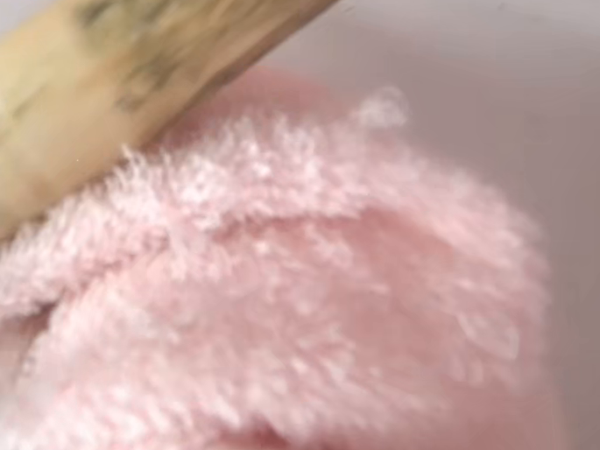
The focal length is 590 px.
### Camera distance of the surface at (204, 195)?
7.0 centimeters.

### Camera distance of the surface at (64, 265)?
7.0 centimeters.

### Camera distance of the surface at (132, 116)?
7.0 centimeters.

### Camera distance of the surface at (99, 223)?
7.0 centimeters.

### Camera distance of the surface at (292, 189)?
7.1 centimeters.

